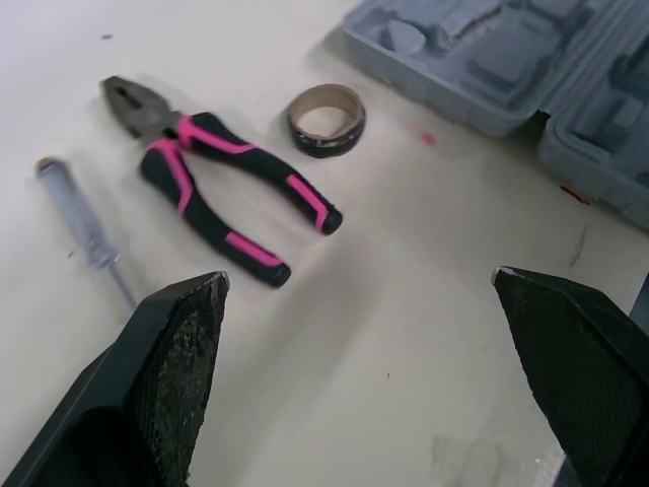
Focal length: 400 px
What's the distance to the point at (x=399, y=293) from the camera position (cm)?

~17.5 cm

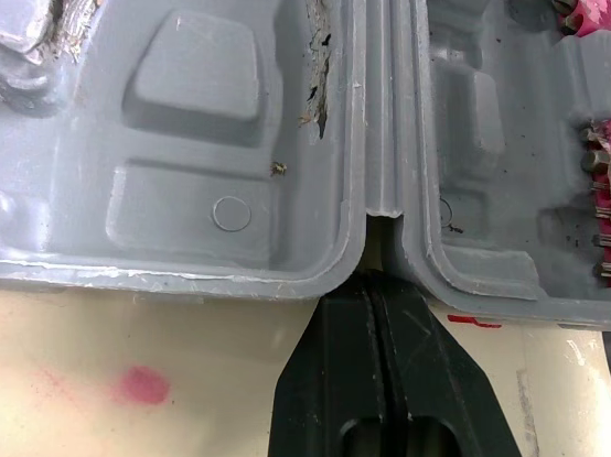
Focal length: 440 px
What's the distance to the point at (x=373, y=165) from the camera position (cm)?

~8.7 cm

